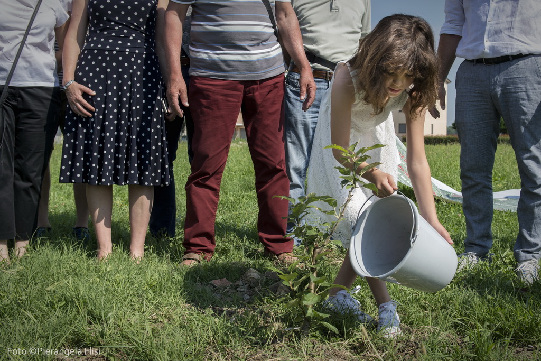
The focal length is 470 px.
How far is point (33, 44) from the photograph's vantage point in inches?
114

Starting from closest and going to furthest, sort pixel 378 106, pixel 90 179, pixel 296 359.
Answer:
pixel 296 359 < pixel 378 106 < pixel 90 179

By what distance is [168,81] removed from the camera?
2.80 m

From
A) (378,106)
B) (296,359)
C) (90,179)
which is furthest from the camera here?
(90,179)

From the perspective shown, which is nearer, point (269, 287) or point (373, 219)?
point (373, 219)

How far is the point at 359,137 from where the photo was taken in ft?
8.28

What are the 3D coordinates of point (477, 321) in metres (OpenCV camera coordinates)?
(0.93, 0.63, 2.14)

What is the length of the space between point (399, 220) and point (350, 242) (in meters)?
0.31

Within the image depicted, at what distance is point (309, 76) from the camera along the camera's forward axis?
9.51 feet

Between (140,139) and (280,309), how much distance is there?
1345 millimetres

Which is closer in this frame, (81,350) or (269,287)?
(81,350)

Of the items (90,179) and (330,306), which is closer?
(330,306)

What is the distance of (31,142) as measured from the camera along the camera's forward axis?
114 inches

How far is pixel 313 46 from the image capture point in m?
3.52

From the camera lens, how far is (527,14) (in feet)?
9.30

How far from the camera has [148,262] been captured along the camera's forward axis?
108 inches

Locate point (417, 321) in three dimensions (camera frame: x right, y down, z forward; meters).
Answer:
(0.66, 0.64, 2.14)

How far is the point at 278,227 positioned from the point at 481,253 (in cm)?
131

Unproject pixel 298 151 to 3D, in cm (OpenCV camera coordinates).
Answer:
(21, -22, 357)

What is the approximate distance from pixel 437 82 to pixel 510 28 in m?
1.01

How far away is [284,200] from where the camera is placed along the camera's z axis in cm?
300

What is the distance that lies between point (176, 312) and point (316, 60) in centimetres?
218

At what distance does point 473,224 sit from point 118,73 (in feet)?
7.90
